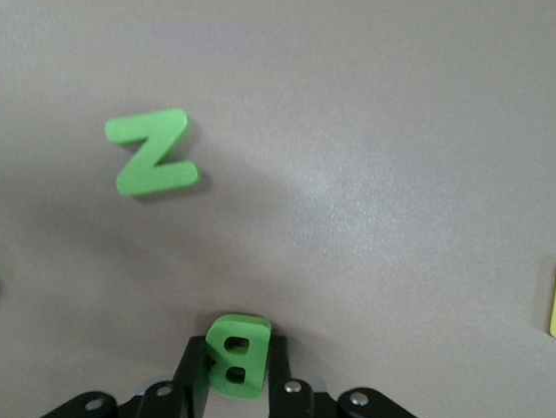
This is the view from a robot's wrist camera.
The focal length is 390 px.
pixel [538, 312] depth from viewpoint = 169 millimetres.
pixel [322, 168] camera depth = 158 millimetres.
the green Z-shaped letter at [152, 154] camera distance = 145 millimetres.
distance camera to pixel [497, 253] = 166 millimetres.
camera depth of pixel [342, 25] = 157 millimetres.
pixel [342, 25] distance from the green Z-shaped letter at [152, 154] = 91 millimetres.
